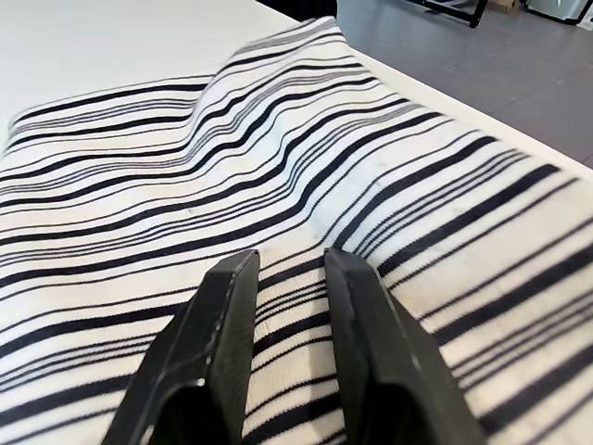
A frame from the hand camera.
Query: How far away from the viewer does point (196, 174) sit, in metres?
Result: Roughly 0.133 metres.
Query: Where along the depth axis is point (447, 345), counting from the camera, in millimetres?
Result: Roughly 74 millimetres.
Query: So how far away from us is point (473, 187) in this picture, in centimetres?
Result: Roughly 8.9 centimetres.
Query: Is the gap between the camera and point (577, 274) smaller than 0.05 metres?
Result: No.
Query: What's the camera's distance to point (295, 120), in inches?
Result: Roughly 4.9 inches.
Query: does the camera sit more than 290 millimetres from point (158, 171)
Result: No.
